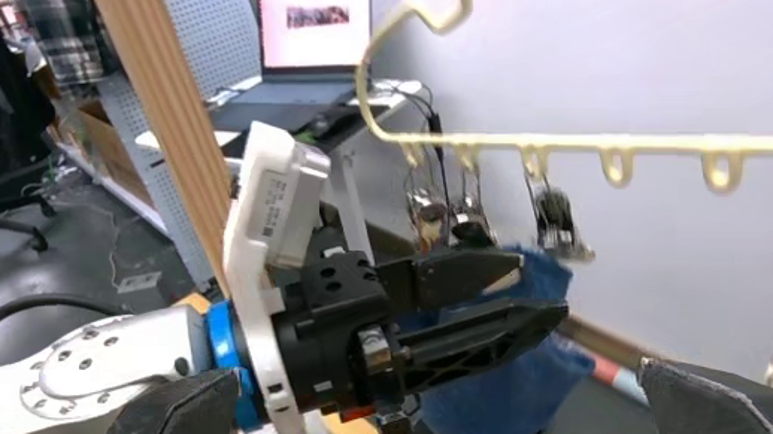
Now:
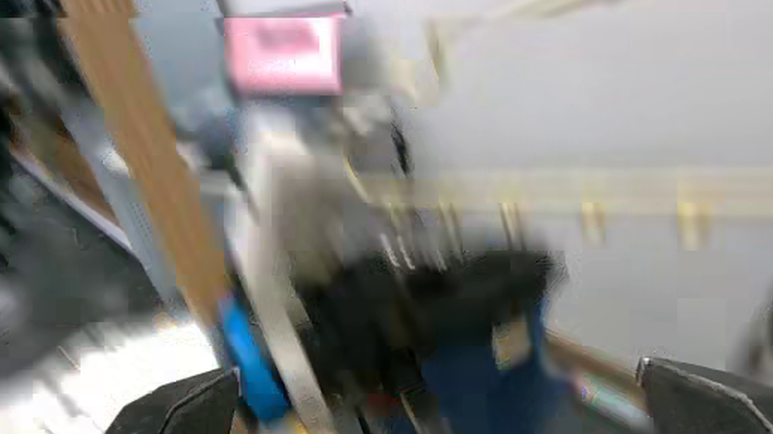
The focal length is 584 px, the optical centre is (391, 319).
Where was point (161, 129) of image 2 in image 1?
[189, 92]
